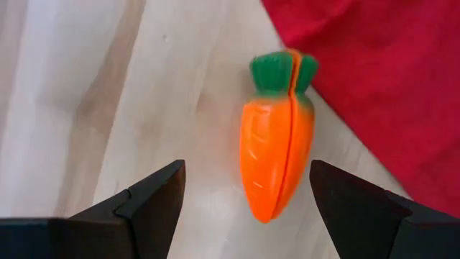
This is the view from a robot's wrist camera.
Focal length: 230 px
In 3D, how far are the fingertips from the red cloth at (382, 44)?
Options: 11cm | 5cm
11cm
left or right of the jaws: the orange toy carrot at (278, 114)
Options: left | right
right
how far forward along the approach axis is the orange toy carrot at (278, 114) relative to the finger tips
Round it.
1cm.
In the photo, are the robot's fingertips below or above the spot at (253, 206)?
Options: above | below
above
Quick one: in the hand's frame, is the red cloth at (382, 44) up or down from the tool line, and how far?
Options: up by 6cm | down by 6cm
up by 6cm
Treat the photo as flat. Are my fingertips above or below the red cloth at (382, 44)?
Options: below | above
below
